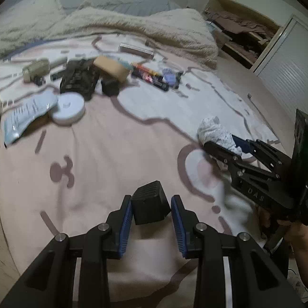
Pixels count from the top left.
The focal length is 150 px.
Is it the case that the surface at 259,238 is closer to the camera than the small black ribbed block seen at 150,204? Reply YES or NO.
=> NO
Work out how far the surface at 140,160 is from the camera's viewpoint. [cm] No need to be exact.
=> Approximately 16 centimeters.
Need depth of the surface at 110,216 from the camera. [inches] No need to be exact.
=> 3 inches.
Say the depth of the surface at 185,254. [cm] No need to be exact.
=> Estimated at 6 centimeters.
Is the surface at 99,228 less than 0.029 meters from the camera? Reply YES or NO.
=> NO
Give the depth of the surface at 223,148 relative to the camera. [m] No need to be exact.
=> About 0.17 meters.
